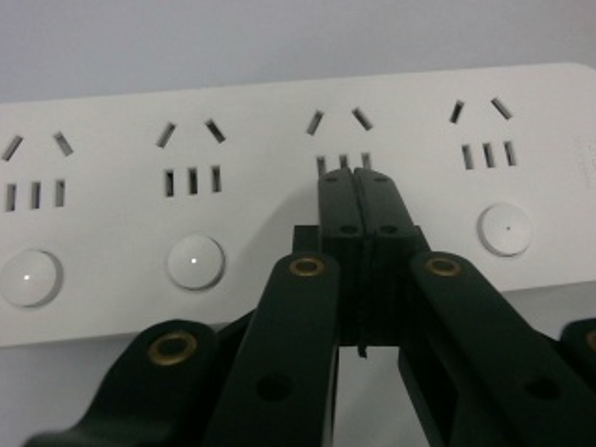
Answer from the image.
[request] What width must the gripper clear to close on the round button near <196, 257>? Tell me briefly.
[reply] Best guess: 1.4 cm.
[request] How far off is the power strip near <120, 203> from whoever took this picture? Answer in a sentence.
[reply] The depth is 10.9 cm.
